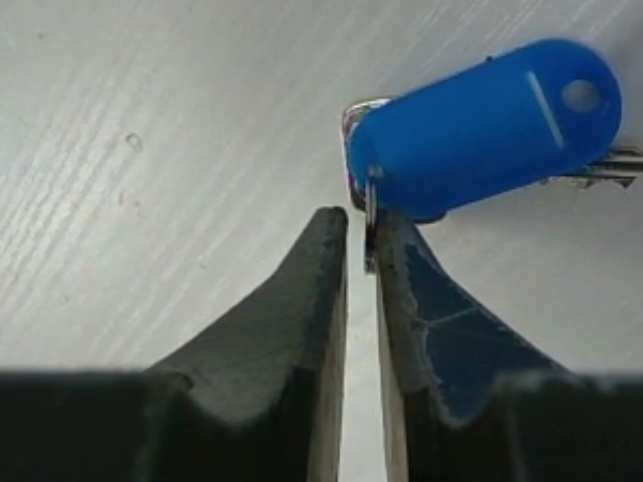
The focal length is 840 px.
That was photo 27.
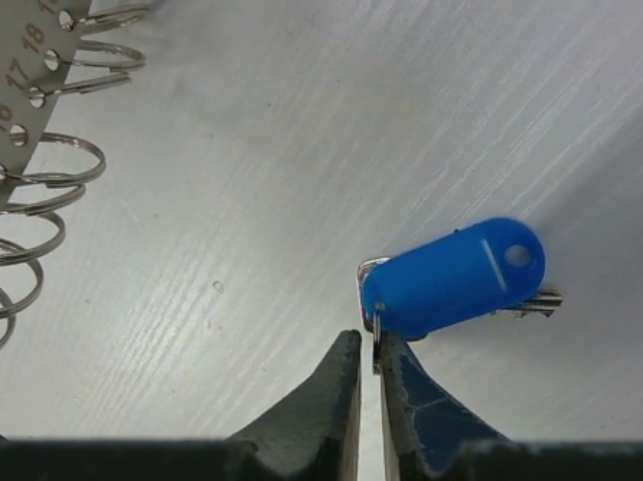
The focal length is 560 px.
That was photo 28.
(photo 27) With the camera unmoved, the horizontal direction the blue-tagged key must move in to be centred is left.
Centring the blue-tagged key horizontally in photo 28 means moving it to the left.
